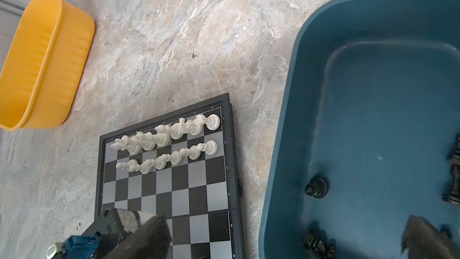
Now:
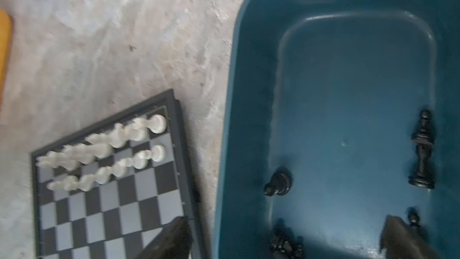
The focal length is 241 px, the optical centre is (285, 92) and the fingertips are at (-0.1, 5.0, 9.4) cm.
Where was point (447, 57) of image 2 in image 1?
out of view
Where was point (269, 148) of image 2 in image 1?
[310, 154]
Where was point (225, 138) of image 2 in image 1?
[278, 140]
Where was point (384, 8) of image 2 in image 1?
[426, 39]
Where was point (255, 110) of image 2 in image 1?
[303, 119]
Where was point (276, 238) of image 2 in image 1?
[311, 237]
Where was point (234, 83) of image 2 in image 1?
[289, 93]
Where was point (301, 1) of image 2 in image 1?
[350, 28]
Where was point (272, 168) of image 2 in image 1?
[311, 172]
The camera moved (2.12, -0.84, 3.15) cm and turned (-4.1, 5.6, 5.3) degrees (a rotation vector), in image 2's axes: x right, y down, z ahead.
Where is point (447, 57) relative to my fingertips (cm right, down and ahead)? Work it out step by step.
Same point in image 1: out of view, so can't triangulate
Depth by eye ≈ 18.1 cm
Right of the camera ≈ 12.3 cm
Down from the camera ≈ -2.4 cm
Offset = (right, down, depth) - fingertips = (12.3, -2.4, 18.1) - (-0.1, 5.0, 9.4) = (12.4, -7.4, 8.7) cm
Between the fingers? no
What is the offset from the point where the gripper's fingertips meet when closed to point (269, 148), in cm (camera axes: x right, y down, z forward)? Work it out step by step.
Same point in image 1: (310, 154)
Lens distortion: small
Corrected for the turn = (310, 154) rotated by (4.1, -5.6, -5.3) degrees = (291, 134)
Disparity in x = 291 - 269 = 22 px
Pixels from centre = 291 - 285 = 6 px
Depth = (focal length * move right - pixels from centre * move ahead) / disparity = (241 * 2.12 - 6 * 3.15) / 22 = (510.92 - 18.9) / 22 = 492.02 / 22 = 22.4 cm
Right of the camera ≈ -1.4 cm
Down from the camera ≈ 4.9 cm
Offset = (right, down, depth) - fingertips = (-1.4, 4.9, 22.4) - (-0.1, 5.0, 9.4) = (-1.3, -0.1, 13.0) cm
Between the fingers? no
